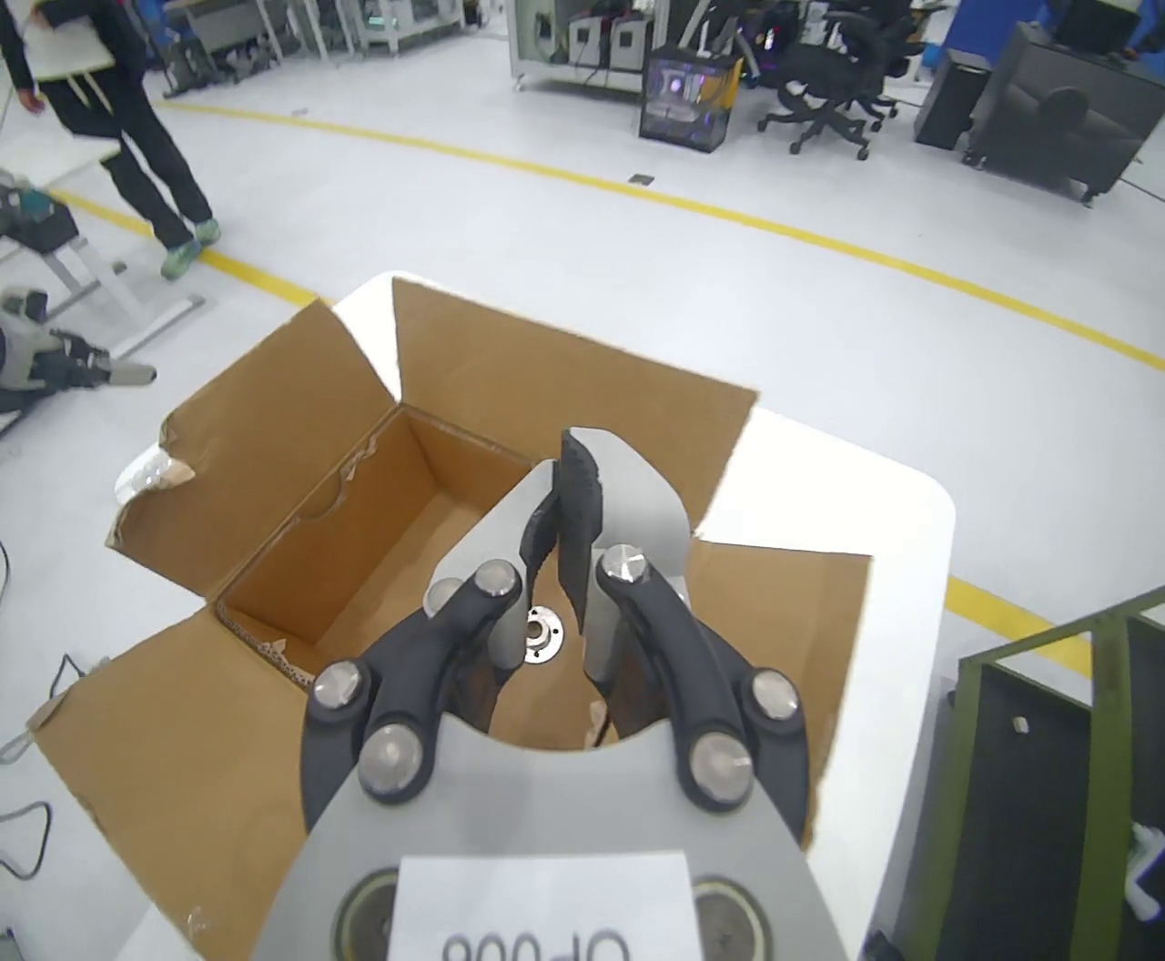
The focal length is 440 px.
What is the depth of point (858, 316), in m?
1.636
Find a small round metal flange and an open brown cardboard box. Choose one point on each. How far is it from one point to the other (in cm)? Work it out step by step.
Small round metal flange: pixel (541, 636), depth ≈ 45.5 cm
Open brown cardboard box: pixel (508, 362), depth ≈ 35.0 cm
Offset in the image plane ≈ 26.0 cm
Depth offset = 45.5 − 35.0 = 10.5 cm
Distance = √(offset in the image plane² + depth offset²) = √(26.0² + 10.5²) = 28.0 cm
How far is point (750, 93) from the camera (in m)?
2.973
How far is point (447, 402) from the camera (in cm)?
40.8
